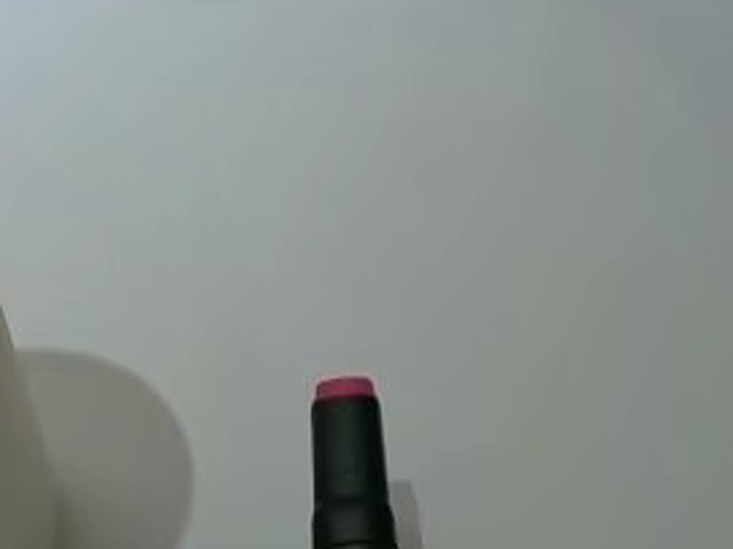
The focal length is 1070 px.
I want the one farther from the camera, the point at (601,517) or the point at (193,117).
The point at (193,117)

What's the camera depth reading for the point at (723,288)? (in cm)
27.6 cm

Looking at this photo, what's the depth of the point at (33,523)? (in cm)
23.2 cm

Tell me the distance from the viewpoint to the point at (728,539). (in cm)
23.5 cm

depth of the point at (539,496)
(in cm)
24.4 cm

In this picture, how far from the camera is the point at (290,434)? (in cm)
25.8 cm

